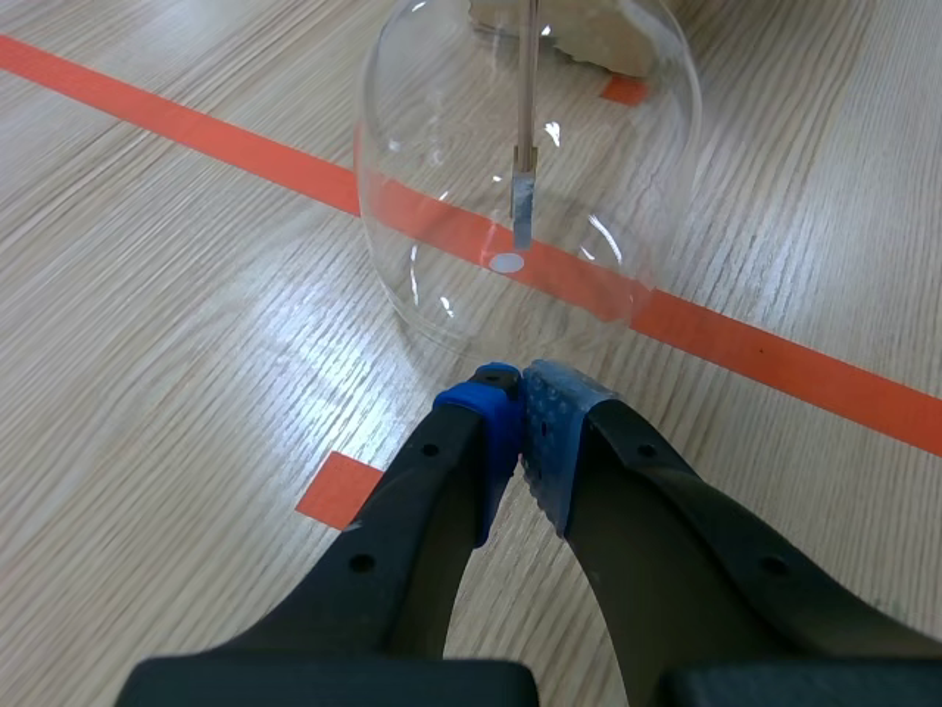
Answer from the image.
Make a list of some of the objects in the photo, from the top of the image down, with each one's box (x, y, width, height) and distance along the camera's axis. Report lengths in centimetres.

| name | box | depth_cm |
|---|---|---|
| beige object | [470, 0, 184, 78] | 25.4 |
| beige object | [0, 0, 942, 707] | 18.9 |
| clear plastic bowl | [356, 0, 345, 362] | 24.9 |

